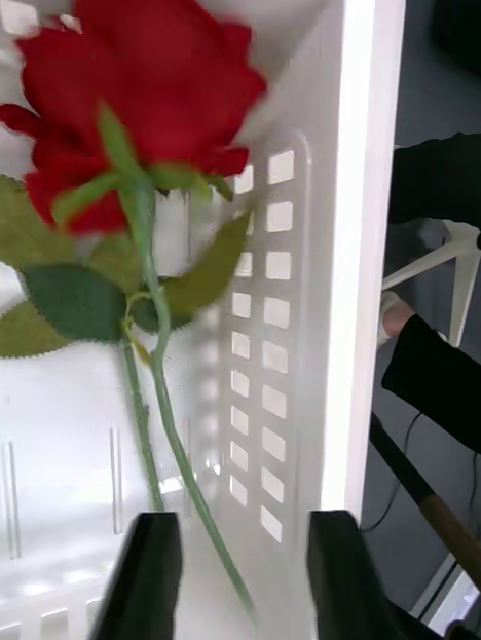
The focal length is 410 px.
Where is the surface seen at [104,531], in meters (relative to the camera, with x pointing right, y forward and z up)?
(-0.087, 0.254, -0.136)

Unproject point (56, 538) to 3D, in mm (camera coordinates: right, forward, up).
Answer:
(-113, 242, -134)

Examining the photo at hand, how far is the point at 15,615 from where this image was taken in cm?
23.5

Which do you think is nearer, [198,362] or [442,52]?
[198,362]

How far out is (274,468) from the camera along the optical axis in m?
0.227

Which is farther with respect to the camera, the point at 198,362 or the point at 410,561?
the point at 410,561

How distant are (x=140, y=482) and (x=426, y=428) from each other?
136.3cm

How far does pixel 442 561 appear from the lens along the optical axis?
1604 millimetres

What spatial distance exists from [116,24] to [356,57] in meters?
0.096

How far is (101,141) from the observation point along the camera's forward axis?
149 mm

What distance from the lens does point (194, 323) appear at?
0.853 feet

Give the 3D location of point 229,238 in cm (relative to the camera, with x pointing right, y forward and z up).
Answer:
(-0.5, 20.0, 4.0)

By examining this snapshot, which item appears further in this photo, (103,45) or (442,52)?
(442,52)

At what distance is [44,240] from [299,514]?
192 mm

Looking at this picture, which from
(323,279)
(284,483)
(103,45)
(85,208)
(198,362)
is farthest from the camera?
(198,362)

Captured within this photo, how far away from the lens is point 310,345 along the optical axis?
19.5cm

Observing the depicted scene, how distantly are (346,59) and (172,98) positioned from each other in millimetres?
79

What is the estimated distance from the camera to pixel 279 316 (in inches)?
8.47

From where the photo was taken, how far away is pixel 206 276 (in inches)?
7.97

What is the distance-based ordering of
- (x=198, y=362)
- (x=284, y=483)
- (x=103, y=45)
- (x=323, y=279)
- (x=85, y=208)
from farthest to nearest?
(x=198, y=362), (x=284, y=483), (x=323, y=279), (x=85, y=208), (x=103, y=45)

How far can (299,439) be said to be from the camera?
20.8 cm

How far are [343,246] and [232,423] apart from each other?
0.144 m

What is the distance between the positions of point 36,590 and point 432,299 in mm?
1236
